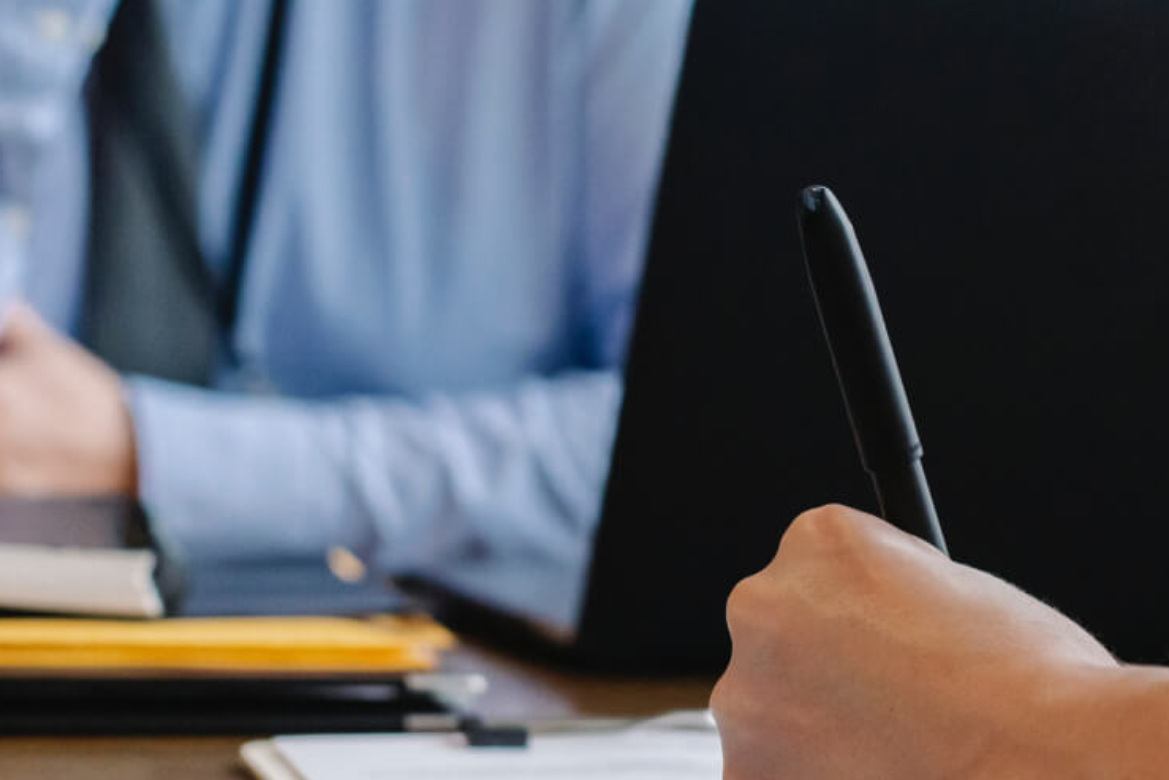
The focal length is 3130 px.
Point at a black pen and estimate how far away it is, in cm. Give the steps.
Location: (864, 363)
Opposite edges: (809, 187), (943, 551)
Span in pixels = sqrt((943 - 809)^2 + (551 - 187)^2) = 388 px
Real span: about 10.0 cm
Depth = focal length * real span / span in pixels = 3130 * 10.0 / 388 = 80.7 cm
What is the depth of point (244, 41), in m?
1.654
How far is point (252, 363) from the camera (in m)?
1.594
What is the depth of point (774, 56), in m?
0.931
